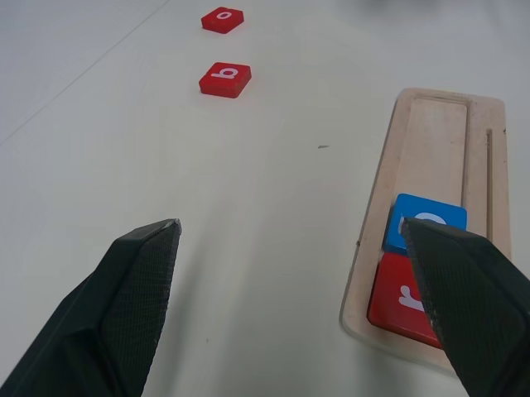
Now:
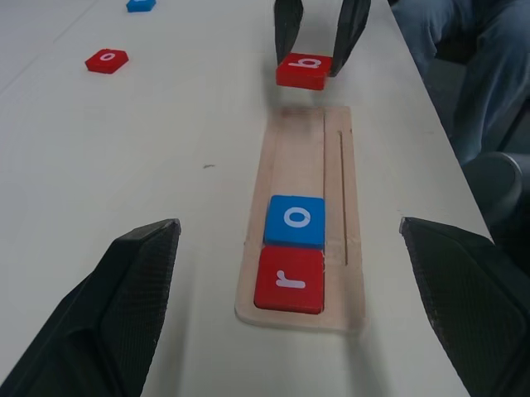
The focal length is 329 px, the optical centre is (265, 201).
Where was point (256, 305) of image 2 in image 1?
[369, 320]
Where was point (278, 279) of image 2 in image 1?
[402, 295]
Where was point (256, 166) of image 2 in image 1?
[378, 155]
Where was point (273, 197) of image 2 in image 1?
[400, 195]
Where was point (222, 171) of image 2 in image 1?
[337, 154]
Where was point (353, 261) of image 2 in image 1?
hidden
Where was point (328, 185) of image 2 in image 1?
[470, 194]
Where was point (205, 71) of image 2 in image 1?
[327, 40]
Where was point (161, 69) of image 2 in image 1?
[279, 33]
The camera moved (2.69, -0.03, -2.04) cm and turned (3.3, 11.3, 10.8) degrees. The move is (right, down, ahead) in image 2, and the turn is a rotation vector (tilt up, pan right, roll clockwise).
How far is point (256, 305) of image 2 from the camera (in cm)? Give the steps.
Match in image 1: (369, 320)
Lens distortion: small
Without the rotation = (369, 320) rotated by (-3.3, -11.3, -10.8) degrees = (324, 320)
Parallax in x = 324 − 256 = 68 px
Pixels from centre = 324 − 265 = 59 px
Depth = (focal length × move right − pixels from centre × move ahead) / parallax = (329 × 2.69 − 59 × (-2.04)) / 68 = (885.01 − (-120.36)) / 68 = 1005.37 / 68 = 14.8 cm
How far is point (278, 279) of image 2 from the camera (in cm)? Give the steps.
Match in image 1: (402, 295)
Lens distortion: small
Without the rotation = (402, 295) rotated by (-3.3, -11.3, -10.8) degrees = (348, 289)
Parallax in x = 348 − 278 = 70 px
Pixels from centre = 348 − 265 = 83 px
Depth = (focal length × move right − pixels from centre × move ahead) / parallax = (329 × 2.69 − 83 × (-2.04)) / 70 = (885.01 − (-169.32)) / 70 = 1054.33 / 70 = 15.1 cm
